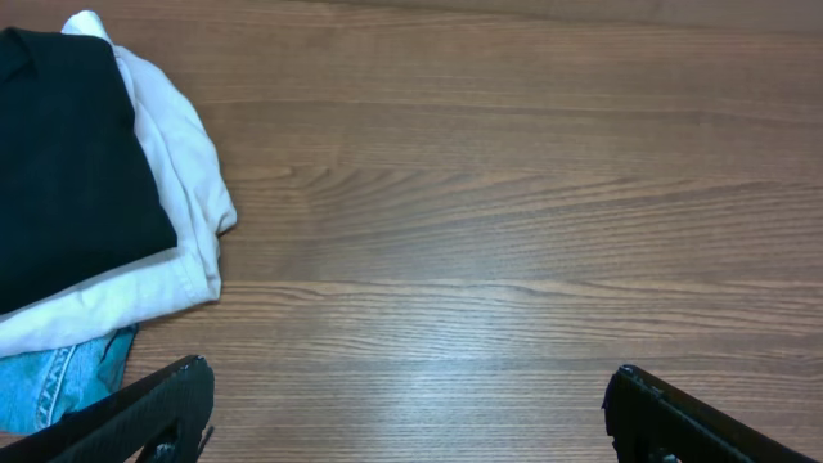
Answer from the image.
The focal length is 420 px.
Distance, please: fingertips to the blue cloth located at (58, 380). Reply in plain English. Straight-line range from the fingertips to the blue cloth: 329 mm.
